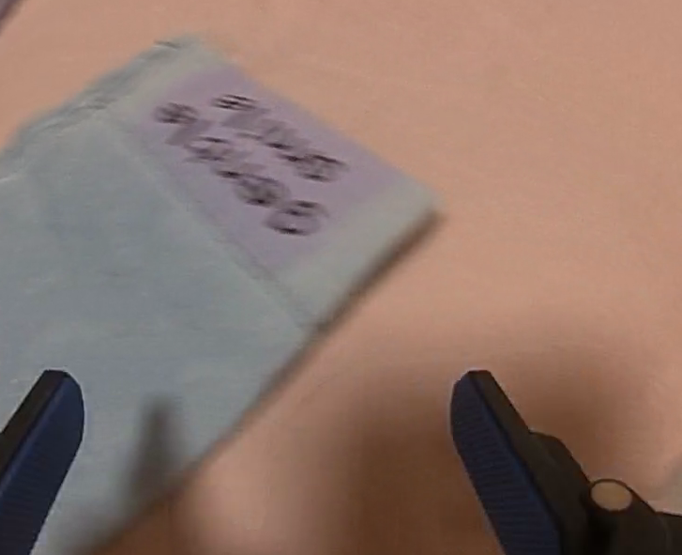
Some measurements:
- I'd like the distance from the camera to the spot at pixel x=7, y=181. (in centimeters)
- 19.2 cm
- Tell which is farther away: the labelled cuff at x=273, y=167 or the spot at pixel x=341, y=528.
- the labelled cuff at x=273, y=167
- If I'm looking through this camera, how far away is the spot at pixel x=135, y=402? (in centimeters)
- 14.5 cm
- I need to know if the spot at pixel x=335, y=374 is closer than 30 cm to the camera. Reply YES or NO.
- YES
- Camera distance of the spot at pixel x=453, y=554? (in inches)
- 4.8 in
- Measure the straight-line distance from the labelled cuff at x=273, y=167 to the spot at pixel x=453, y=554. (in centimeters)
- 12.0 cm
